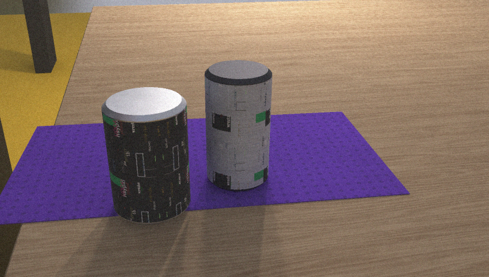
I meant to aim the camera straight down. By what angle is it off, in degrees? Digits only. 64
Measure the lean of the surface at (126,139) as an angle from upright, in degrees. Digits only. 0
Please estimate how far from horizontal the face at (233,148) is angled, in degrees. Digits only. 90
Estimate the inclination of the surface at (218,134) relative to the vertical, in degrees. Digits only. 0
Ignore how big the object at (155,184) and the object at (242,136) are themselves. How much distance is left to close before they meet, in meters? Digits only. 0.029
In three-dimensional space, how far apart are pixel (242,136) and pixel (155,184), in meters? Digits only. 0.097
